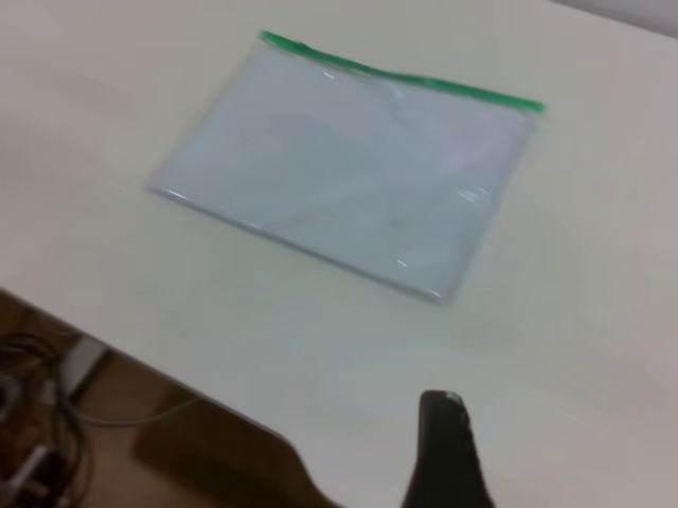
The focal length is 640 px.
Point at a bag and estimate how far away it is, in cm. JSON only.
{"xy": [339, 170], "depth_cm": 62.3}
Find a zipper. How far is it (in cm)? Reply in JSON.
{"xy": [407, 78], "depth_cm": 67.4}
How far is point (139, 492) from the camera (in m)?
1.29
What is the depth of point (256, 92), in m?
0.68
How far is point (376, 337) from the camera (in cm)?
53.9
